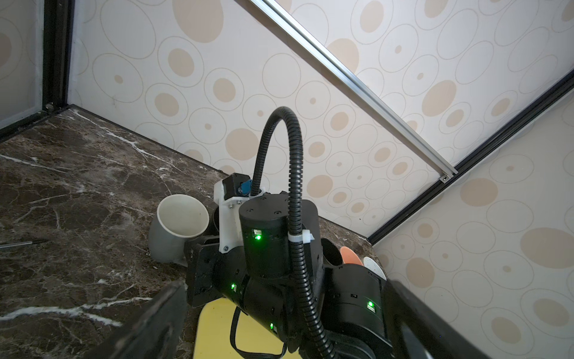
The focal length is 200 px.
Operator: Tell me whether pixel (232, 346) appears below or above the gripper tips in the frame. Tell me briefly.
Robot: In the frame, pixel (232, 346) is below the gripper tips.
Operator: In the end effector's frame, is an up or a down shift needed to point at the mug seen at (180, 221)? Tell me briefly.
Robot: Go down.
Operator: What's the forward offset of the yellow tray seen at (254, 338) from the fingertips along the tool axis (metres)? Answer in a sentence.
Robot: To be level with the yellow tray seen at (254, 338), the gripper must still advance 0.14 metres.
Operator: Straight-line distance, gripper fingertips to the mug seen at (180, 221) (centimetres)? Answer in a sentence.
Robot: The distance separating the mug seen at (180, 221) from the fingertips is 34 centimetres.
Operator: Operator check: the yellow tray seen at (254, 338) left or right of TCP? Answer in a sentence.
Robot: For alignment with the yellow tray seen at (254, 338), the direction of travel is left.
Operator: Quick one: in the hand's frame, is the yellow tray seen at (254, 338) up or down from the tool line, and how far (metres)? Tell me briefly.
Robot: Go 0.31 metres down.
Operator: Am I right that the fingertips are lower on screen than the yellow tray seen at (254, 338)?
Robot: No.
